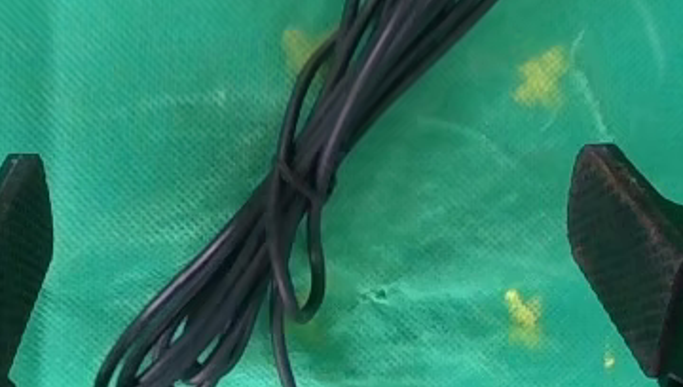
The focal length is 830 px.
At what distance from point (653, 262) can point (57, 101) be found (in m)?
0.114

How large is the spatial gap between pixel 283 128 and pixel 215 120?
0.015 meters

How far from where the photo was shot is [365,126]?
17.9cm

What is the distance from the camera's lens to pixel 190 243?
0.179 metres

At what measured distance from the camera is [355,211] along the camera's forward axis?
188mm

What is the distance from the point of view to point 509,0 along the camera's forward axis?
0.188 m

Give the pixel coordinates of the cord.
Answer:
[317, 133]

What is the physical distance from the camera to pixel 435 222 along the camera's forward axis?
19.4cm

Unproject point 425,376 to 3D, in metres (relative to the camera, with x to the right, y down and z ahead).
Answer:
(0.019, 0.043, 0.202)

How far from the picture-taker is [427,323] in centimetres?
19.9

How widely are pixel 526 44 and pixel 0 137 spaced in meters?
0.117

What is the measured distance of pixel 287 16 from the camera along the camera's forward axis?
0.573ft

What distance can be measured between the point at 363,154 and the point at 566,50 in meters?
0.053

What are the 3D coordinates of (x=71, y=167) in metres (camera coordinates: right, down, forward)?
(-0.057, -0.005, 0.169)

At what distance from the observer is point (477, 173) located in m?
0.194
